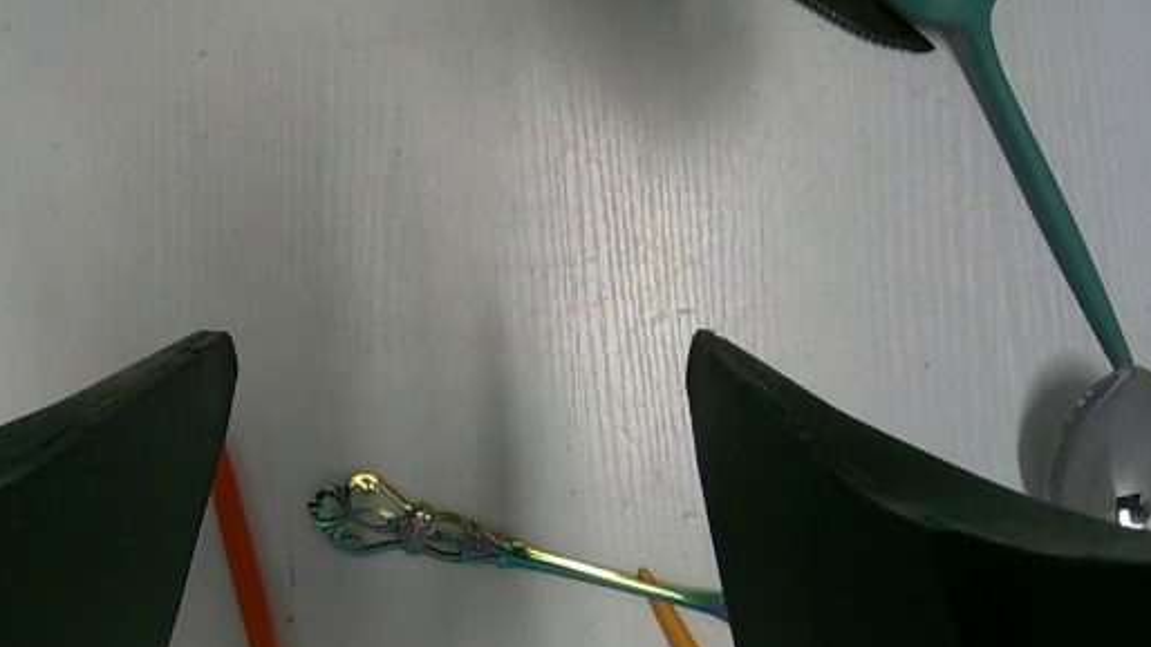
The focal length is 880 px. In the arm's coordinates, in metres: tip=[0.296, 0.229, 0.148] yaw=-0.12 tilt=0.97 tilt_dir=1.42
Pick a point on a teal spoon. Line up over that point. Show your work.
Teal spoon: pixel (988, 90)
Spot straight below the gripper: (457, 346)
Gap right in the image ≈ 0.176 m
Gap up in the image ≈ 0.086 m
Image right, in the arm's axes = (cos(yaw), sin(yaw)) = (cos(-0.12), sin(-0.12)) = (0.993, -0.120)
Image up, in the arm's axes = (-sin(yaw), cos(yaw)) = (0.120, 0.993)
Move = gap right · image right + gap up · image up = 0.176 · (0.993, -0.120) + 0.086 · (0.120, 0.993) = (0.185, 0.064) m
Goal = tip + move = (0.296, 0.229) + (0.185, 0.064) = (0.481, 0.293) m
Length of the move = √(0.185² + 0.064²) = 0.196 m
Lined up before the move (within 0.02 m)? 0.196 ≥ 0.02, so no
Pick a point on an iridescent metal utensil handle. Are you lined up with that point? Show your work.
Iridescent metal utensil handle: pixel (451, 538)
Spot straight below the gripper: (457, 346)
Gap right in the image ≈ -0.001 m
Gap up in the image ≈ -0.061 m
Image right, in the arm's axes = (cos(yaw), sin(yaw)) = (cos(-0.12), sin(-0.12)) = (0.993, -0.120)
Image up, in the arm's axes = (-sin(yaw), cos(yaw)) = (0.120, 0.993)
Move = gap right · image right + gap up · image up = -0.001 · (0.993, -0.120) + (-0.061) · (0.120, 0.993) = (-0.008, -0.060) m
Goal = tip + move = (0.296, 0.229) + (-0.008, -0.060) = (0.288, 0.169) m
Length of the move = √((-0.008)² + (-0.060)²) = 0.061 m
Lined up (within 0.02 m)? 0.061 ≥ 0.02, so no
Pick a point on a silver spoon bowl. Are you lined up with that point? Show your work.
Silver spoon bowl: pixel (1098, 439)
Spot straight below the gripper: (457, 346)
Gap right in the image ≈ 0.197 m
Gap up in the image ≈ -0.027 m
Image right, in the arm's axes = (cos(yaw), sin(yaw)) = (cos(-0.12), sin(-0.12)) = (0.993, -0.120)
Image up, in the arm's axes = (-sin(yaw), cos(yaw)) = (0.120, 0.993)
Move = gap right · image right + gap up · image up = 0.197 · (0.993, -0.120) + (-0.027) · (0.120, 0.993) = (0.192, -0.050) m
Goal = tip + move = (0.296, 0.229) + (0.192, -0.050) = (0.488, 0.179) m
Length of the move = √(0.192² + (-0.050)²) = 0.198 m
Lined up (within 0.02 m)? 0.198 ≥ 0.02, so no
